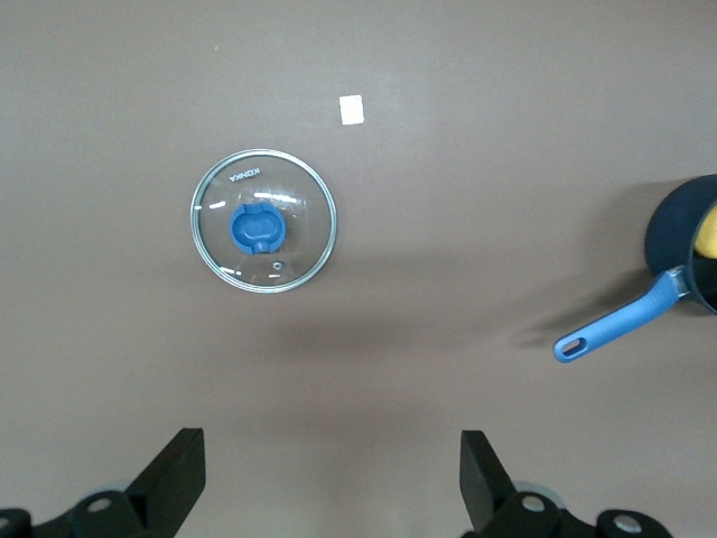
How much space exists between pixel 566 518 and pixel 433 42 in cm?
49.8

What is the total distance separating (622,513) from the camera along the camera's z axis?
99 millimetres

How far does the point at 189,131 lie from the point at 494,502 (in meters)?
0.51

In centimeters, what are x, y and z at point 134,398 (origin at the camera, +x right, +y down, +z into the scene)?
(-30.5, 16.7, 57.9)

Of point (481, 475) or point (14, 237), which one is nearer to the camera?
point (481, 475)

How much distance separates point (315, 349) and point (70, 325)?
12.49 inches

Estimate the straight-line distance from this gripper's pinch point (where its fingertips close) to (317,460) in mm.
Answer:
485

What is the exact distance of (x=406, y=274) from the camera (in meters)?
0.55

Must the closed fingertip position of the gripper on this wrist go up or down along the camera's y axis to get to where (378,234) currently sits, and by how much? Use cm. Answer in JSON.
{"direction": "up", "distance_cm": 11.0}

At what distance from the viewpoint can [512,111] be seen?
1.666 ft

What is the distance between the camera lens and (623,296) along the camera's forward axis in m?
0.57

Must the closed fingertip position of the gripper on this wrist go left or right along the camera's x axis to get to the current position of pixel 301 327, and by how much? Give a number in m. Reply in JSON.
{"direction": "left", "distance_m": 0.067}

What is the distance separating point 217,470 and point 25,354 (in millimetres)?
295

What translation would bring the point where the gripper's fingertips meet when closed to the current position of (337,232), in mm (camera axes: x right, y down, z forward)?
(-20, -113, 372)

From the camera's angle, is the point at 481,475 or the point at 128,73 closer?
the point at 481,475

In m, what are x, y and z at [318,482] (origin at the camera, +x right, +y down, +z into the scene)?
(-0.061, 0.296, 0.613)

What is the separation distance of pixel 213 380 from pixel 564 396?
0.47 meters

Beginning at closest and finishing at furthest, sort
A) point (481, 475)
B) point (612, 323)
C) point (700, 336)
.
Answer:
point (481, 475) < point (612, 323) < point (700, 336)

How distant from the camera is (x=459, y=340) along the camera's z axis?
57.3cm

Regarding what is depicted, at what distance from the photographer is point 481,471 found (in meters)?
0.12

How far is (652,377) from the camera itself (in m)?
0.58

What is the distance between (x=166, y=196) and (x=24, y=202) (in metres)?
0.17

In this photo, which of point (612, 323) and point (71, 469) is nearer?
point (612, 323)

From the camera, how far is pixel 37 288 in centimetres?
54.2

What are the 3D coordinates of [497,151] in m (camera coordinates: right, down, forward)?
(0.163, -0.146, 0.520)

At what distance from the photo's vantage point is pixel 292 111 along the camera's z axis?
1.642 feet

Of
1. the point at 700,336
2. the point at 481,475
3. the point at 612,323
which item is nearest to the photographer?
the point at 481,475
